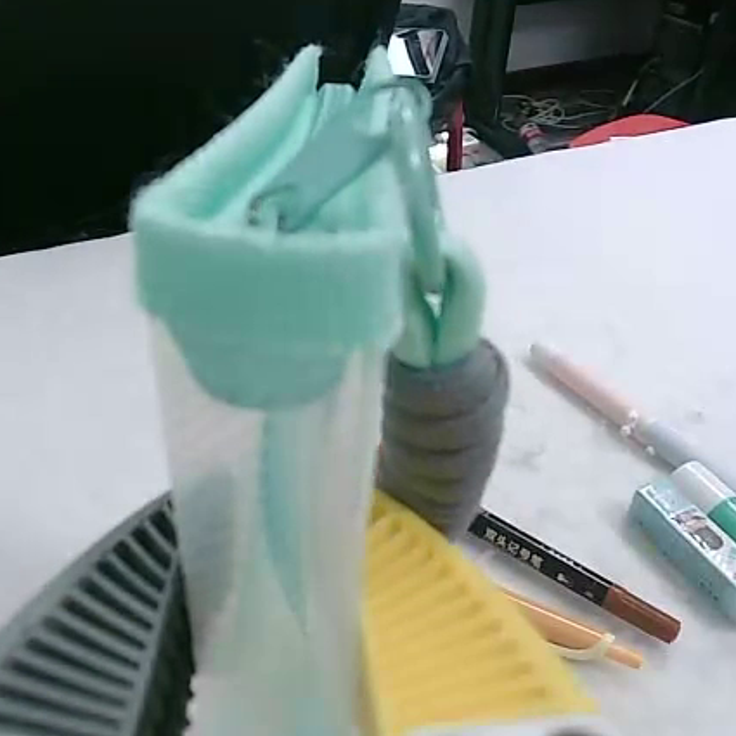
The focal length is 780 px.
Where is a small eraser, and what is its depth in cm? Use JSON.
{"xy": [702, 551], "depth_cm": 27.0}
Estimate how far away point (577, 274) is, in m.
0.428
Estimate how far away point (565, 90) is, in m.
2.147
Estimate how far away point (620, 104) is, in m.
2.052
